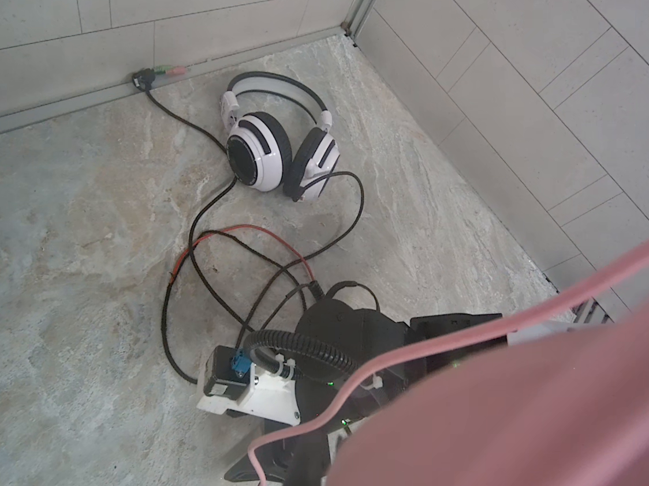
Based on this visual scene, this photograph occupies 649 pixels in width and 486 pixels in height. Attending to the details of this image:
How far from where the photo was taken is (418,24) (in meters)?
0.77

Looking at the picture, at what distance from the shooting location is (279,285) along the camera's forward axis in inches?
20.61

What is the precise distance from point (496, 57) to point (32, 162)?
2.435ft

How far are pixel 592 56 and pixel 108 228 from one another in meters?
0.74

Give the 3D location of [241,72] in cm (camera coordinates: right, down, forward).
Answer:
(-14.5, -27.3, 65.2)

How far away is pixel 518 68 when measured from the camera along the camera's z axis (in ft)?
2.25

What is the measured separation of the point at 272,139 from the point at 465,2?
0.47 meters

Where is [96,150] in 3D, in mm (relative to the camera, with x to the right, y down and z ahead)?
(-296, -113, 496)

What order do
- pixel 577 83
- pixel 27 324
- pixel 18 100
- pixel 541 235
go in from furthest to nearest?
pixel 541 235
pixel 577 83
pixel 18 100
pixel 27 324

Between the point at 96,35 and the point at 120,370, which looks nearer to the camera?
the point at 120,370

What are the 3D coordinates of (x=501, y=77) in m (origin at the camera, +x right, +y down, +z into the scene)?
(0.327, -0.287, 0.712)

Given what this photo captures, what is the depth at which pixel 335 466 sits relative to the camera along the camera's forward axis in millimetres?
85

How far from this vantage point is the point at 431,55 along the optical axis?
78.4 cm

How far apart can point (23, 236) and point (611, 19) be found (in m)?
0.83

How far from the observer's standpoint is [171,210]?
1.655 ft

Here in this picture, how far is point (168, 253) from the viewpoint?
1.575 ft

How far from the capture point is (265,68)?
67.8 cm

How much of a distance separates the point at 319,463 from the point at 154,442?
0.39 meters

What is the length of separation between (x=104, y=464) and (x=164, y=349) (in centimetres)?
11.0

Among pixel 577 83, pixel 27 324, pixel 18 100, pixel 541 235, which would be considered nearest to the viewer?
pixel 27 324

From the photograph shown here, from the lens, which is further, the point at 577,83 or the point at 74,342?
the point at 577,83

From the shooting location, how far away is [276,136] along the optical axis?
0.50 meters

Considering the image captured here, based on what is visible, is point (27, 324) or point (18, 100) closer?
point (27, 324)
